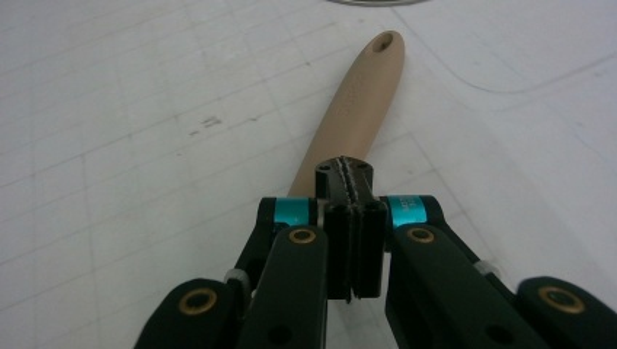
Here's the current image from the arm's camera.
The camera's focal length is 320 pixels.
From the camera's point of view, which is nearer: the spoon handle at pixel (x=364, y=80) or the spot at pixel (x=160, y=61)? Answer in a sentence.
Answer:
The nearer to the camera, of the spoon handle at pixel (x=364, y=80) and the spot at pixel (x=160, y=61), is the spoon handle at pixel (x=364, y=80).
